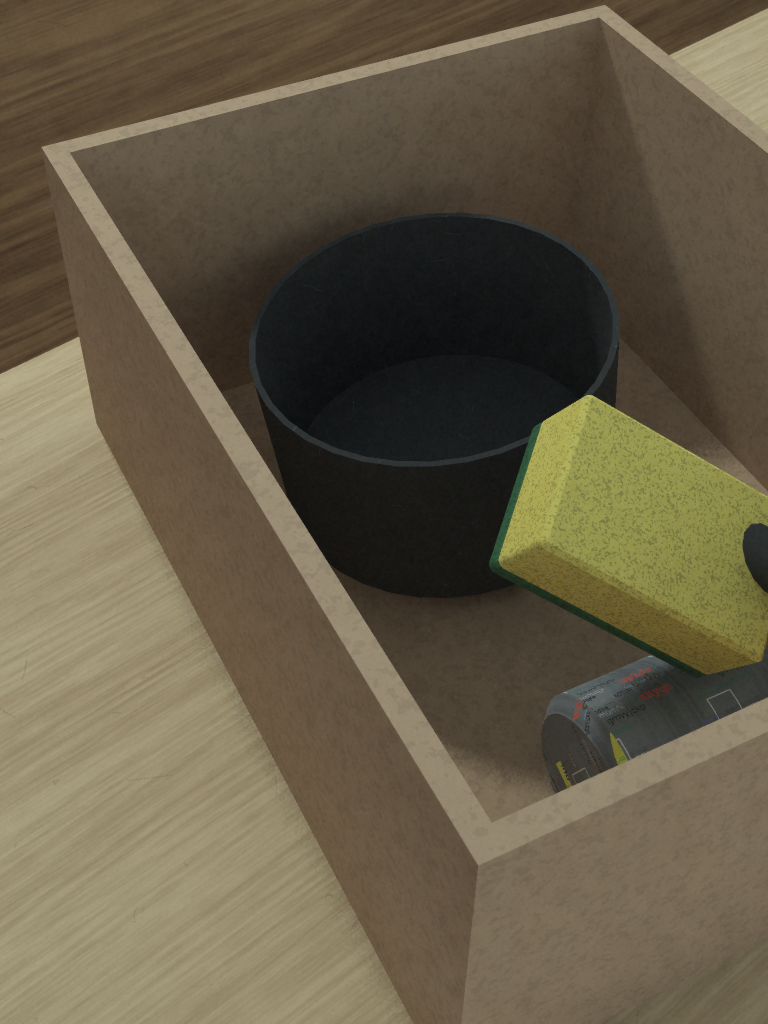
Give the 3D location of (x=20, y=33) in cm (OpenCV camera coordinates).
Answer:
(-26.4, -34.7, 101.5)

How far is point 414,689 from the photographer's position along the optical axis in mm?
630

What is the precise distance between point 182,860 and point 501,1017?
0.160m

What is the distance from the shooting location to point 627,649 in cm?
64.6

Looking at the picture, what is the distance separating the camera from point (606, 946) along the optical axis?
475 mm

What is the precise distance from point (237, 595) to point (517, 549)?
126mm

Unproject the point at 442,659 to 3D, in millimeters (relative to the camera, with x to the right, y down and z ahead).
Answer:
(27, 68, 641)

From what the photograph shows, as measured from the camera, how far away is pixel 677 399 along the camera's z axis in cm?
76.3

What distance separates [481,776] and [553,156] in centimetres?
35.1

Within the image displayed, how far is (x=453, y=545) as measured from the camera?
0.627 meters

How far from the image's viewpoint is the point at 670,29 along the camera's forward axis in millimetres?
1531

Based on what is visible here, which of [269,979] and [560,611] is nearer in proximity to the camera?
[269,979]

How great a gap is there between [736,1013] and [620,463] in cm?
21.5

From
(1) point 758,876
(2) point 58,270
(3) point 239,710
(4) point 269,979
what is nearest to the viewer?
(1) point 758,876

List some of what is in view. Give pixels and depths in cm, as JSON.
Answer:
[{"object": "pot", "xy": [429, 386], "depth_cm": 74.6}]

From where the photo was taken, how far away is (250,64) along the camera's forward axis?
3.846 ft

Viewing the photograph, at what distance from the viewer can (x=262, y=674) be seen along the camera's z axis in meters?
0.569

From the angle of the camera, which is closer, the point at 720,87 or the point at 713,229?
the point at 713,229
